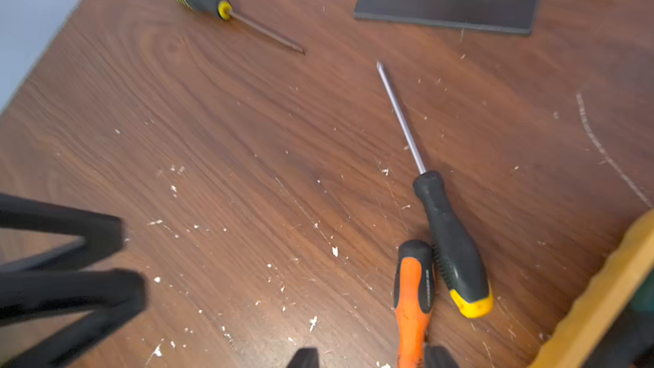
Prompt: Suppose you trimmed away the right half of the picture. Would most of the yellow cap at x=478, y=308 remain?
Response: no

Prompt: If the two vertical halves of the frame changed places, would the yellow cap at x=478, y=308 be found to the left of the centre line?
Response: yes

